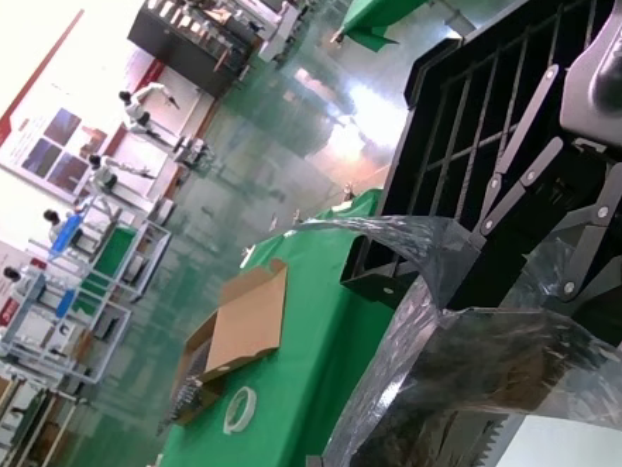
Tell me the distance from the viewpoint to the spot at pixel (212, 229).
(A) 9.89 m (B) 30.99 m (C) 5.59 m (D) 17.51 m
C
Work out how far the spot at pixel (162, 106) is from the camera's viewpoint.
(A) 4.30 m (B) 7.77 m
B
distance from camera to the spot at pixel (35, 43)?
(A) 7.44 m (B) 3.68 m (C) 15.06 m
A
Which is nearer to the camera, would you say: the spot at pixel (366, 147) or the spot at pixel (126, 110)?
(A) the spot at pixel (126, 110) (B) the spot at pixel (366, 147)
B
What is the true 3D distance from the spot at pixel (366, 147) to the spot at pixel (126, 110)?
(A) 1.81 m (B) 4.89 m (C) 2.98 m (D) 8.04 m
B
